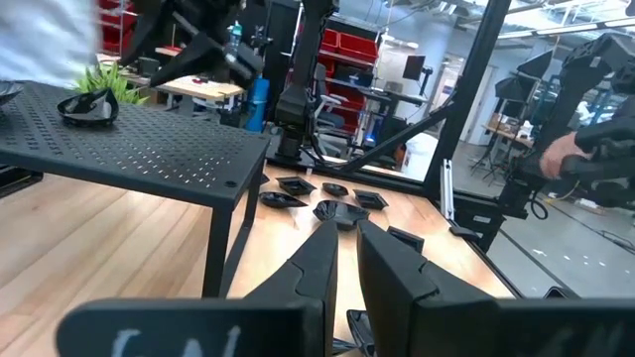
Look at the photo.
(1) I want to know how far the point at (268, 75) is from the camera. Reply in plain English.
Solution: The camera is 3.66 m from the point at (268, 75).
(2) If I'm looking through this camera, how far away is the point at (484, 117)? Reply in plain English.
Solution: It's roughly 3.90 m from the lens.
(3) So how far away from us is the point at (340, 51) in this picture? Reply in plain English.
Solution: It's roughly 3.89 m from the lens.
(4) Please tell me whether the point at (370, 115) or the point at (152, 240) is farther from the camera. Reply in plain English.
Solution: The point at (370, 115) is further.
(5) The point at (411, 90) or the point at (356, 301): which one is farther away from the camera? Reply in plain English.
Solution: My answer is the point at (411, 90).
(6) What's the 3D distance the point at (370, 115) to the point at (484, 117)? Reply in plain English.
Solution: The distance is about 1.47 m.
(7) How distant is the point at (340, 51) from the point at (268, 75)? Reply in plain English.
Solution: About 0.95 m apart.
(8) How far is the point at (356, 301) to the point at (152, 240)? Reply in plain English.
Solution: roughly 0.26 m
